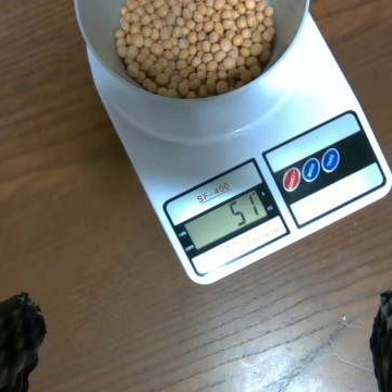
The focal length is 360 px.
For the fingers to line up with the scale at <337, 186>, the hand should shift 0.08 m right.
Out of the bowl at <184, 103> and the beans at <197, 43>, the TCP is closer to the bowl.
